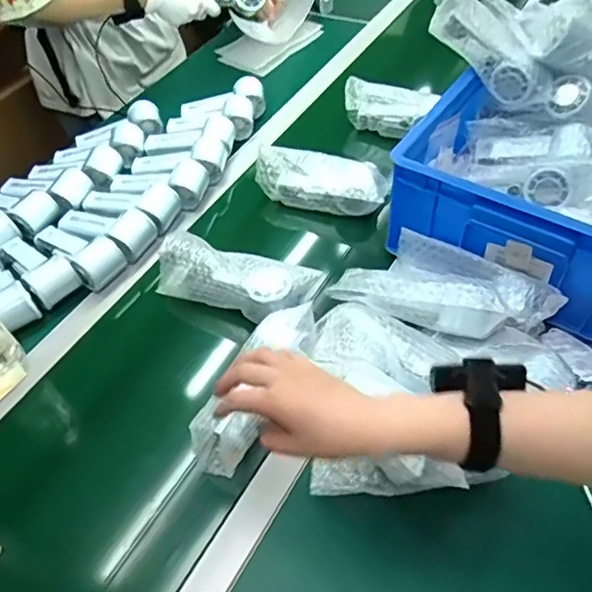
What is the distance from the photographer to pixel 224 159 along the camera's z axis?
87.8cm

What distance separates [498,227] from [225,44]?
77.1cm

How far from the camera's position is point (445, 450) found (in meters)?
0.38

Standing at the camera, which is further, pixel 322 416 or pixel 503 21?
pixel 503 21

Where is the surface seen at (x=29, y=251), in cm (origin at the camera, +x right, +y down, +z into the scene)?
(-38.6, -6.4, 78.0)

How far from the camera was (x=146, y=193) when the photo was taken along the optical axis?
2.733 ft

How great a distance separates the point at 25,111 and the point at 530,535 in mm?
1159

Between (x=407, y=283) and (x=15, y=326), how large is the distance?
0.50 m

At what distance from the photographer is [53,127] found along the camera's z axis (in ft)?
3.81

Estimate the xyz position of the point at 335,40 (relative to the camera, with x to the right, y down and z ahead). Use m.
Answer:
(0.094, -0.603, 1.292)

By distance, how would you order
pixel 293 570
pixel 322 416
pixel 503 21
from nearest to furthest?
pixel 322 416 → pixel 293 570 → pixel 503 21

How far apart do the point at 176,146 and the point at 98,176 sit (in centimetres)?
14.4

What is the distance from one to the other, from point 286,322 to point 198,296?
0.14 metres

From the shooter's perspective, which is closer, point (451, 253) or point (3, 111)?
point (451, 253)

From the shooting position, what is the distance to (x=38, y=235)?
805 mm

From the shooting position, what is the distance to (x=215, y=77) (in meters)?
1.17

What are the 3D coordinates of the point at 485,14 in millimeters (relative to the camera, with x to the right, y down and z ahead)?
(253, -376, 738)

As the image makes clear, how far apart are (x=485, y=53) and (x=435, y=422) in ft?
1.84

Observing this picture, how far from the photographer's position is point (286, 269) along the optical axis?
27.44 inches

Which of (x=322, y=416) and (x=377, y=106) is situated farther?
(x=377, y=106)

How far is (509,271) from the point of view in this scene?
63.5 cm

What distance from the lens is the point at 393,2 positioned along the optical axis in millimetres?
1275

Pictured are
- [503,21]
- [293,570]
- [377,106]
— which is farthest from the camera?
[377,106]
